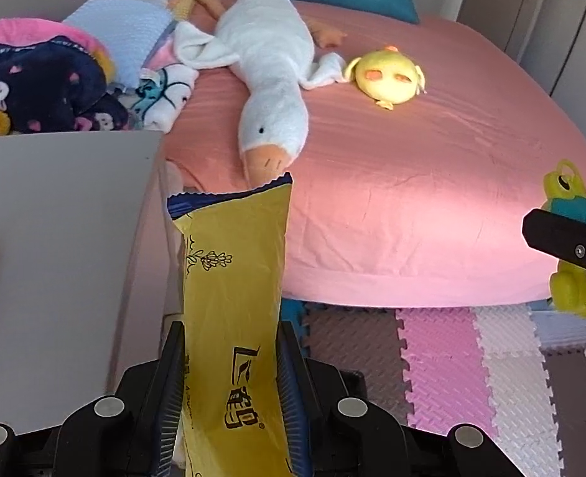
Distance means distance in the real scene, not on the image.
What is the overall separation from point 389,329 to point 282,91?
2.348 ft

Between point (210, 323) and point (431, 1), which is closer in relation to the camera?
point (210, 323)

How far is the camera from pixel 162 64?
0.80 meters

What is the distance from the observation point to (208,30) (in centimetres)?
115.3

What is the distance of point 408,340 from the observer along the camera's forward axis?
1059 millimetres

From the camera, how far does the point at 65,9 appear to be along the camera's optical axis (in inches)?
34.33

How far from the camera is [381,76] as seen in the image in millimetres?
939

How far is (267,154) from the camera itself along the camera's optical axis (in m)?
0.68

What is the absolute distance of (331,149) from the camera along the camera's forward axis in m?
0.80

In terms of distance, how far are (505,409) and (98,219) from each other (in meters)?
1.18

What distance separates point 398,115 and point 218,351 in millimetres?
979

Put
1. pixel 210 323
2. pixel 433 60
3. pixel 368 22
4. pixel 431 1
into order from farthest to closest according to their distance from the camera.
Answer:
pixel 431 1, pixel 368 22, pixel 433 60, pixel 210 323

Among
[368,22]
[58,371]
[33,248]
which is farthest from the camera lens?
[368,22]

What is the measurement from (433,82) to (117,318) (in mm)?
1250

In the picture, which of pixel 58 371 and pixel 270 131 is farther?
pixel 270 131

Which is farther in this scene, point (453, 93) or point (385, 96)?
point (453, 93)

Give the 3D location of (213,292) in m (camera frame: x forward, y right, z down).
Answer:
(0.110, -0.023, 0.016)

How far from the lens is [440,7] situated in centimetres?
349.5

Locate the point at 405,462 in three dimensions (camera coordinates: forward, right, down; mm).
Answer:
(62, 23, 42)

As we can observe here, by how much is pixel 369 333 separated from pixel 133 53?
0.94 m

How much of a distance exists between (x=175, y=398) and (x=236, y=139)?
0.71 metres

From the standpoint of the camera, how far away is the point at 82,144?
0.964ft

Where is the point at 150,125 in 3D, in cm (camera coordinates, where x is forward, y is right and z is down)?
(69.6, -27.5, -22.6)
